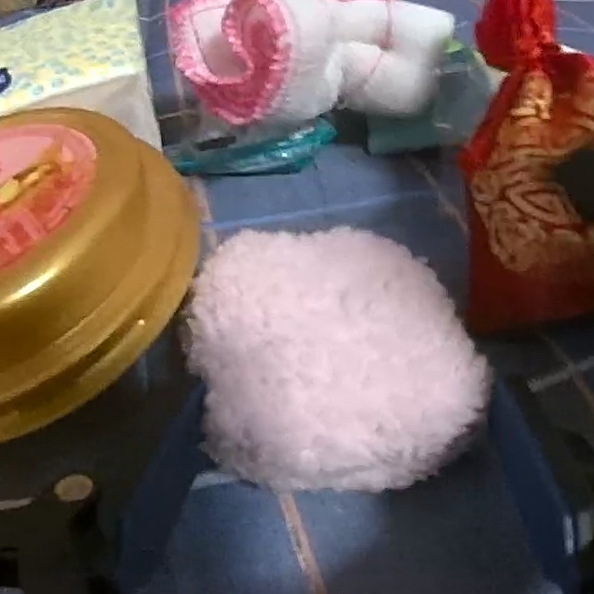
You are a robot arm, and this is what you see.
How wide does the fluffy pink puff @ (338,361) measure?
Answer: Width-wise, the fluffy pink puff @ (338,361) comes in at 67 millimetres.
Tell me how far into the scene the fluffy pink puff @ (338,361) sits, measured from the camera.
Answer: In this image, the depth of the fluffy pink puff @ (338,361) is roughly 102 millimetres.
Next: the yellow tissue pack @ (74,55) or the round gold tin @ (31,254), which is closer to the camera?
Answer: Between the round gold tin @ (31,254) and the yellow tissue pack @ (74,55), the nearer to the camera turns out to be the round gold tin.
